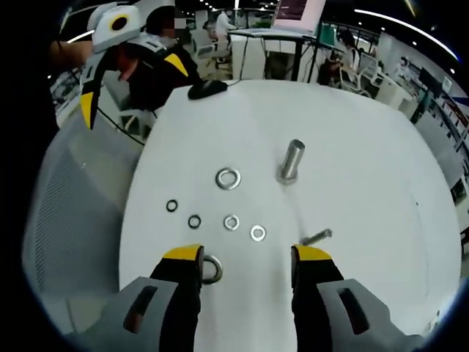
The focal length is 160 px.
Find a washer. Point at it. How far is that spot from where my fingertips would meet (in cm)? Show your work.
Where the fingertips would meet: pixel (244, 250), depth ≈ 12.5 cm
Washer: pixel (227, 170), depth ≈ 22.2 cm
Ahead = object depth - fingertip depth = 22.2 - 12.5 = 9.7 cm
Right of the fingertips ≈ -2.2 cm
Down from the fingertips ≈ -7.5 cm
Straight-line distance = √(ahead² + right² + down²) = √(9.7² + (-2.2)² + (-7.5)²) = 12.5 cm
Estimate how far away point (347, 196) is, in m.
0.194
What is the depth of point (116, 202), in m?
0.189
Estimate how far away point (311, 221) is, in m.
0.178
